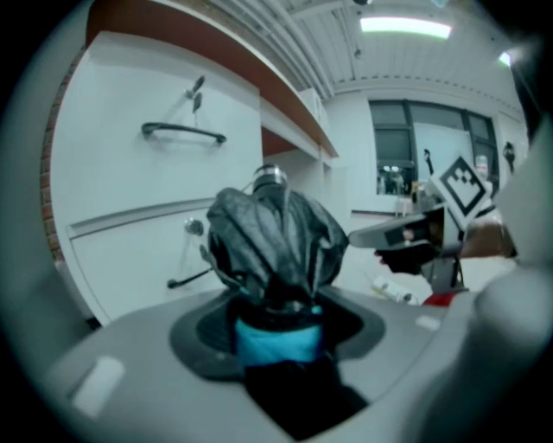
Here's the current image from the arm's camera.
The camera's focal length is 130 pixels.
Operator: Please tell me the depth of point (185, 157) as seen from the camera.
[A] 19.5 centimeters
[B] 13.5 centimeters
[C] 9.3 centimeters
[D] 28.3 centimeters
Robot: [B] 13.5 centimeters
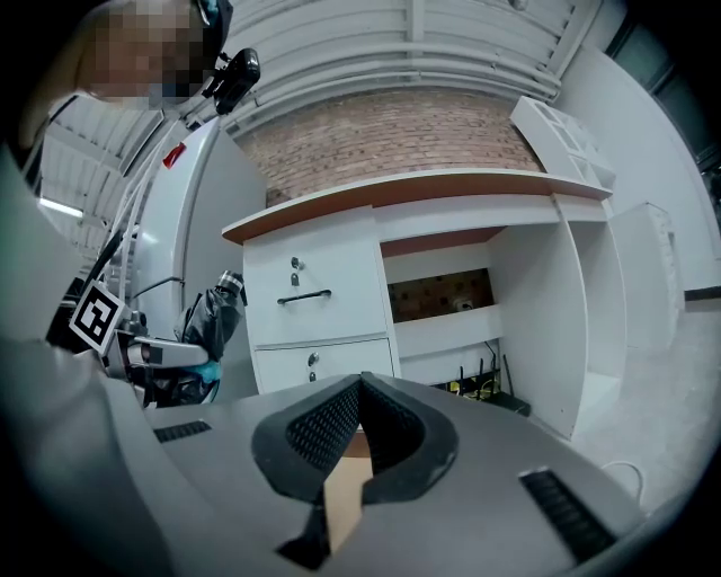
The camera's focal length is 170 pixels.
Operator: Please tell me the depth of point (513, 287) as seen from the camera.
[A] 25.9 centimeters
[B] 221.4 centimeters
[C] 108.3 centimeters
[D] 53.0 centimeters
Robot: [D] 53.0 centimeters
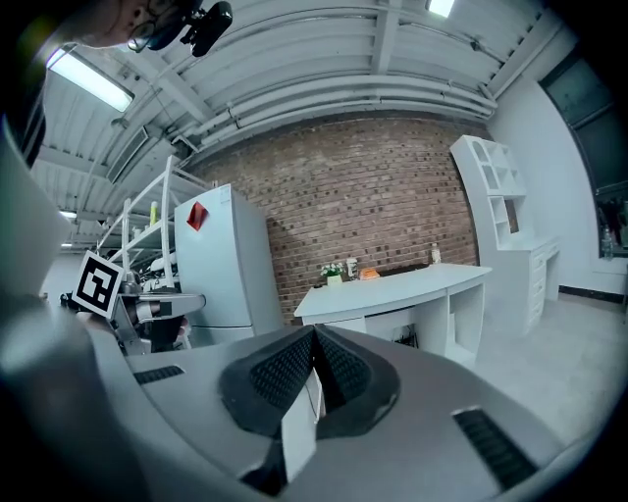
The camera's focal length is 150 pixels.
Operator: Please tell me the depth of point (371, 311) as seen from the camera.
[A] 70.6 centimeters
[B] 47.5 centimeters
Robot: [A] 70.6 centimeters
